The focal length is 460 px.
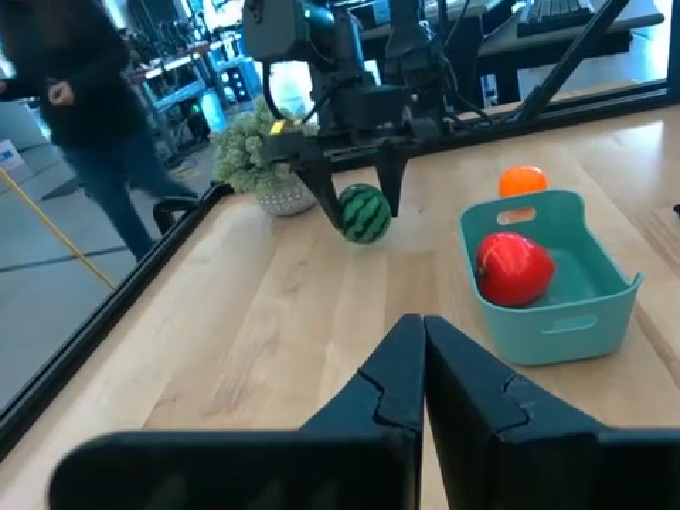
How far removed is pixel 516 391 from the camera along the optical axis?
66 millimetres

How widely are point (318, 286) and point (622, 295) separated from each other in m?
0.28

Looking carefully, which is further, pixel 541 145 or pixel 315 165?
pixel 541 145

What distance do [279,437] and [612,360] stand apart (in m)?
0.32

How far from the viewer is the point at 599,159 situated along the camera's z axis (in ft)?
1.75

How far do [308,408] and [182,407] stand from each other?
10.9cm

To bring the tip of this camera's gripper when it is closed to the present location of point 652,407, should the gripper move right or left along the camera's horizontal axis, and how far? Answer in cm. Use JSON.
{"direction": "right", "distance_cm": 16.3}

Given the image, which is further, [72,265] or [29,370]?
[72,265]

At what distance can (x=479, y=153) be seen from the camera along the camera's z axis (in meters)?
0.65

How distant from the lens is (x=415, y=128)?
0.47 metres

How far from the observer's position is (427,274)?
432 mm

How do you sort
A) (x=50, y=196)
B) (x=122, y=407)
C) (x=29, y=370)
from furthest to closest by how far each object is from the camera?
(x=50, y=196), (x=29, y=370), (x=122, y=407)

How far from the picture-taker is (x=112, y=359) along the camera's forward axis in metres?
0.46

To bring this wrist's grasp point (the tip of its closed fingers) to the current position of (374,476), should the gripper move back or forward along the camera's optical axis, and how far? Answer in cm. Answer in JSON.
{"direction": "back", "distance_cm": 7.2}

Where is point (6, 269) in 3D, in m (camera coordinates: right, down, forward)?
(-2.166, 0.098, 3.184)

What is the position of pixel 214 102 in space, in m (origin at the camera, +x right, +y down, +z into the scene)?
(-1.195, -1.467, 4.551)

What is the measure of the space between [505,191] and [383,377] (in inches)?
17.74

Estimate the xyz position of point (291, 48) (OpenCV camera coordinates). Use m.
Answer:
(-0.039, -0.169, 0.381)

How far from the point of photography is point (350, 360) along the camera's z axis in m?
0.36

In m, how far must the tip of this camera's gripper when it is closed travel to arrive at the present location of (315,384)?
0.26

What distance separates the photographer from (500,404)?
0.205ft

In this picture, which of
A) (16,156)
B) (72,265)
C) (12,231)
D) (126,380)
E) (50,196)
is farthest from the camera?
(16,156)

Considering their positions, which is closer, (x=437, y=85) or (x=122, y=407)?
(x=122, y=407)

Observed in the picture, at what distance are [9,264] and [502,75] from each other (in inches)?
136.06

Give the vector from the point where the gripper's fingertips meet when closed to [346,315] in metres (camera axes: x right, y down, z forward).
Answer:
(-0.014, 0.034, 0.306)

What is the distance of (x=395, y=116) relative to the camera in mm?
419

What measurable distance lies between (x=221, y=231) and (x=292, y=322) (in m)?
0.28
